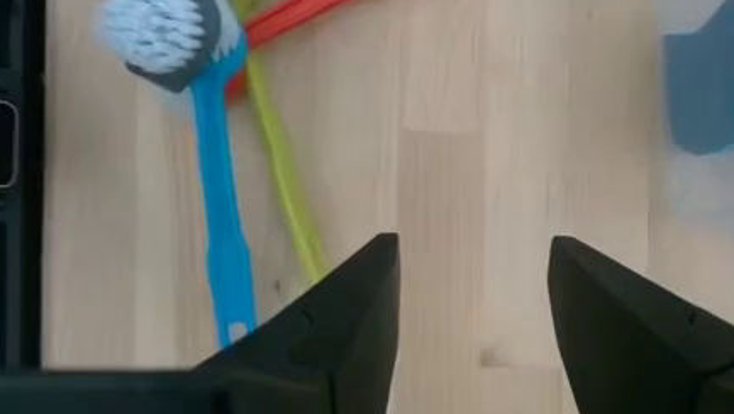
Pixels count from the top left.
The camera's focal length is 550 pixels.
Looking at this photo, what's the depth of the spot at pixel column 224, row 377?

About 3.9 cm.

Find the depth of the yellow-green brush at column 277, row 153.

28.7 cm.

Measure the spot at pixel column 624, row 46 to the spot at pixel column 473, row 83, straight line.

My estimate is 8.9 cm.

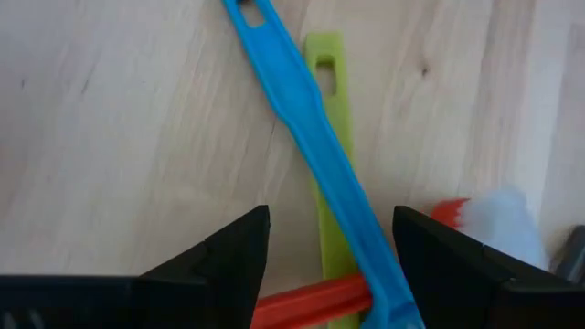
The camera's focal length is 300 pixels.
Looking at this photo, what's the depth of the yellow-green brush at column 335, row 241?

About 12.8 cm.

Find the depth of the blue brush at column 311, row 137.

13.0 cm.

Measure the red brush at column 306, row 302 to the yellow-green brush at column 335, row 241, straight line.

My estimate is 2.7 cm.

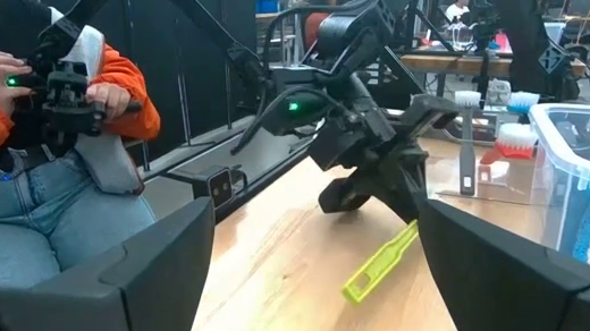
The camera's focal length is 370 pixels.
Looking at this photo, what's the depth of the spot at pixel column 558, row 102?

About 62.5 cm.

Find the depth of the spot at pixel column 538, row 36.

60.2 cm.

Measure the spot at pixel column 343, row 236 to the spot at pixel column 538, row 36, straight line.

My estimate is 47.9 cm.

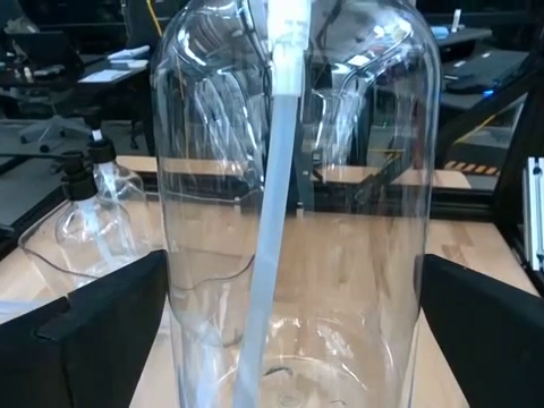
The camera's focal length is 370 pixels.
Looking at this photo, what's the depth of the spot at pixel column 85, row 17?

About 301.3 cm.

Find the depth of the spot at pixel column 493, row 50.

126.5 cm.

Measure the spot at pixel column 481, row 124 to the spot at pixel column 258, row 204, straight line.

My estimate is 50.8 cm.

